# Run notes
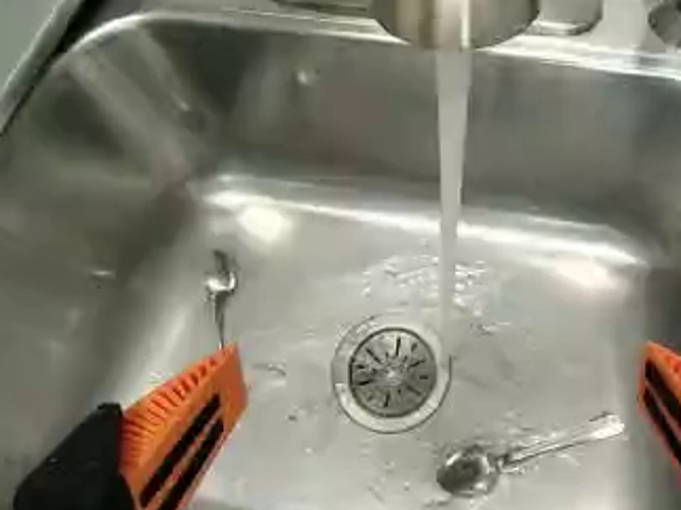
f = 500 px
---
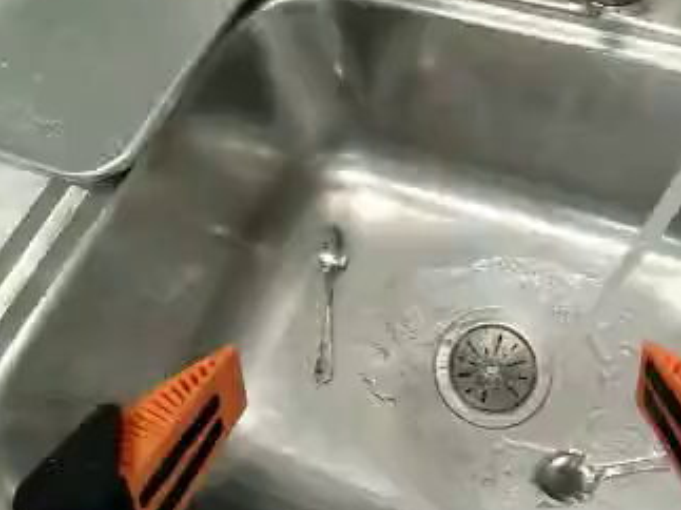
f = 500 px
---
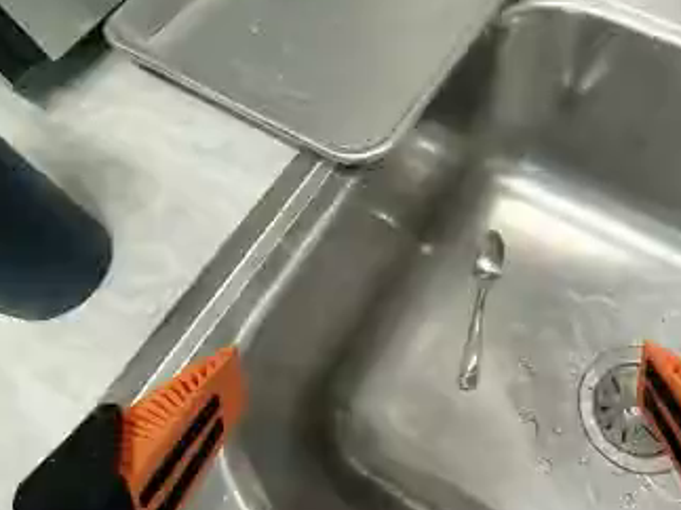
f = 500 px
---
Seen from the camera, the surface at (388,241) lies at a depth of 16 inches.
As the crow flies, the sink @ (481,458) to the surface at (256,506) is 10 inches.
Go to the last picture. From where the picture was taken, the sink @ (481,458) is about 18 inches away.
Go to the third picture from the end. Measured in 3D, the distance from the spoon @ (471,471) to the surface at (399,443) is 3 inches.
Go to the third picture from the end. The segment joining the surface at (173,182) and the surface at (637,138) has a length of 17 inches.
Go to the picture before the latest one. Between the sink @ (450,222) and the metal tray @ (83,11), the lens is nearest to the metal tray.
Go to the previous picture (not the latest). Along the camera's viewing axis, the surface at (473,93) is 17 inches out.
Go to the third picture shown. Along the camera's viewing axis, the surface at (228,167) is 14 inches out.
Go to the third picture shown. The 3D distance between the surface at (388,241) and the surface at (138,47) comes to 9 inches.
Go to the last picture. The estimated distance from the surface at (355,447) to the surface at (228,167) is 11 inches.
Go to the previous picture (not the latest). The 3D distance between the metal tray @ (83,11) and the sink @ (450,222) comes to 14 inches.
